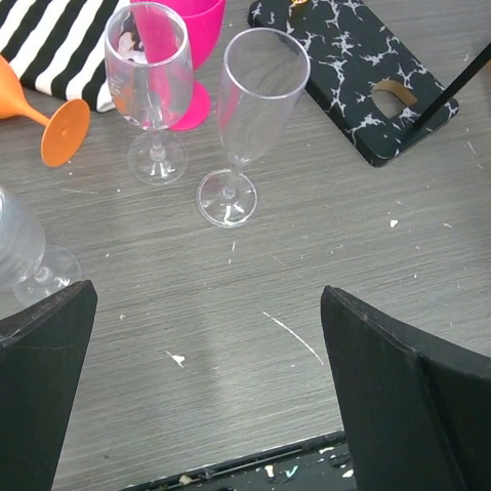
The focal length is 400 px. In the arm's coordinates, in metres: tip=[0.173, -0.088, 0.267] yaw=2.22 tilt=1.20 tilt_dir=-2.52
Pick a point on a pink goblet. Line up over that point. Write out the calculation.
Pink goblet: pixel (203, 14)
Going straight down, the gripper lands at: (190, 347)
Gap right in the image ≈ 0.000 m
Gap up in the image ≈ 0.237 m
Image right, in the arm's axes = (cos(yaw), sin(yaw)) = (cos(2.22), sin(2.22)) = (-0.605, 0.797)
Image up, in the arm's axes = (-sin(yaw), cos(yaw)) = (-0.797, -0.605)
Move = gap right · image right + gap up · image up = 0.000 · (-0.605, 0.797) + 0.237 · (-0.797, -0.605) = (-0.189, -0.143) m
Target = tip + move = (0.173, -0.088) + (-0.189, -0.143) = (-0.016, -0.231) m
Length of the move = √((-0.189)² + (-0.143)²) = 0.237 m
Lined up to begin with (within 0.02 m)? 0.237 ≥ 0.02, so no
